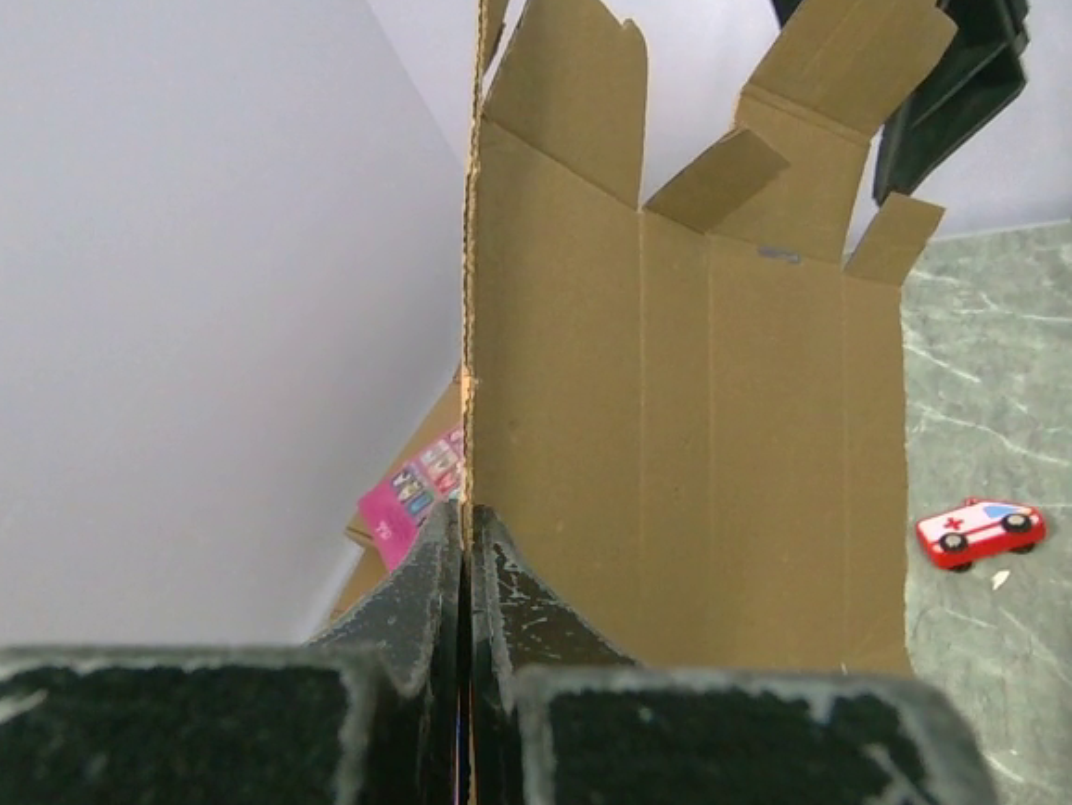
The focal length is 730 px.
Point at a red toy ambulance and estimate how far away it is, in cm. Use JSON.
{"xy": [983, 529], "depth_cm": 48.5}
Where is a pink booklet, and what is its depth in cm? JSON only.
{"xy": [394, 511], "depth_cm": 67.7}
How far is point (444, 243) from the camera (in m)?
0.932
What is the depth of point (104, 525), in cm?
61.4
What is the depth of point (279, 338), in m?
0.747
